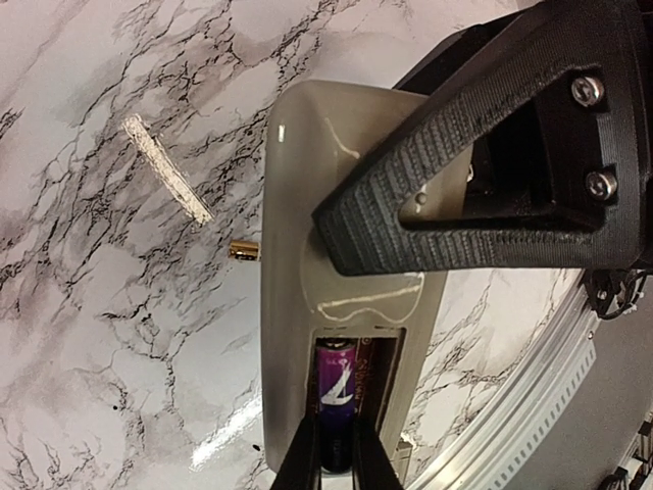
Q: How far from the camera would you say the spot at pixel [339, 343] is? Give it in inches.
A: 3.3
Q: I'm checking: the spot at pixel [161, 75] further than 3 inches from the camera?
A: Yes.
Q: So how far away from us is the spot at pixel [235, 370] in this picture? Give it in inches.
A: 7.3
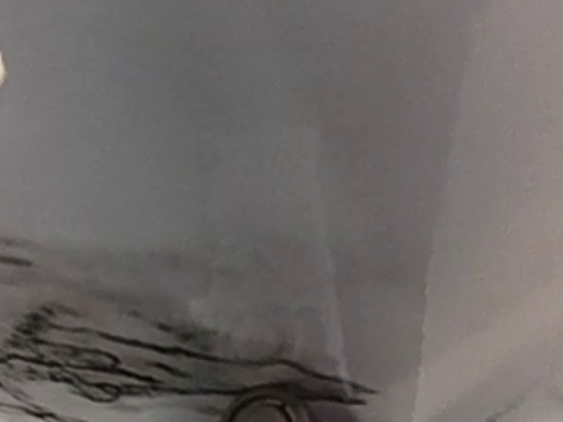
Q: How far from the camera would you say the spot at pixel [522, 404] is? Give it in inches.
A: 3.1
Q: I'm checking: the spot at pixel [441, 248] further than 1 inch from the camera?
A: Yes.
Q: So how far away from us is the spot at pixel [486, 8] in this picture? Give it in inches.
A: 1.3
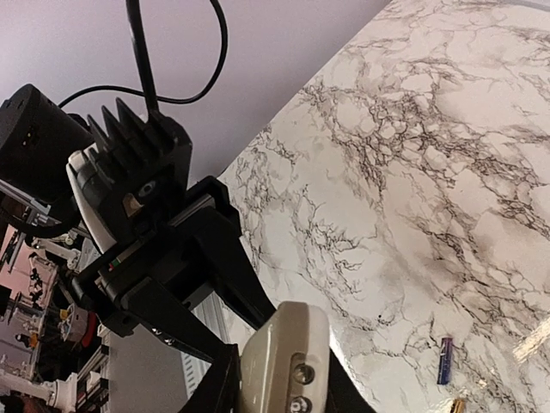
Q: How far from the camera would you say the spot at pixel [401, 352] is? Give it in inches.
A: 9.3
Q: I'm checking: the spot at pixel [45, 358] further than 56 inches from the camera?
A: Yes.
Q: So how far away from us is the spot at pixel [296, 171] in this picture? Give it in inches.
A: 19.1
